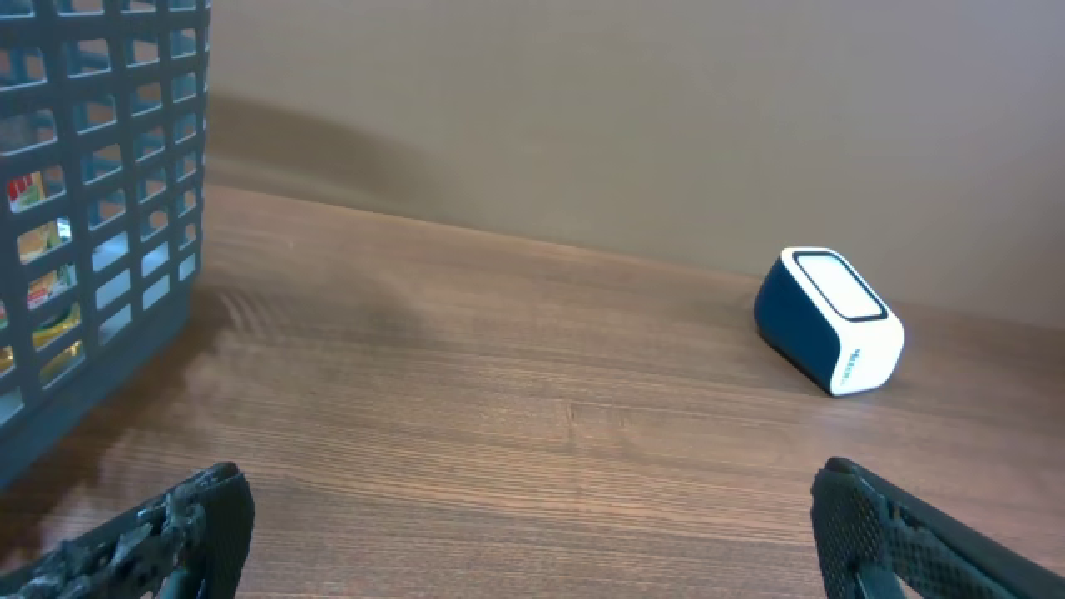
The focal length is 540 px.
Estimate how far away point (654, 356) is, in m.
0.466
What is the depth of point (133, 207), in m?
0.273
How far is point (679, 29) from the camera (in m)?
0.523
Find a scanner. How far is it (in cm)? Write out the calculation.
Pixel: (829, 320)
Endpoints: (771, 271), (891, 372)
Apparent size = √((891 − 771)² + (372 − 271)²) = 157 px
Physical size ≈ 13.5 cm
Distance from the camera = focal length × physical size ÷ apparent size = 540 × 13.5 ÷ 157 = 46.4 cm
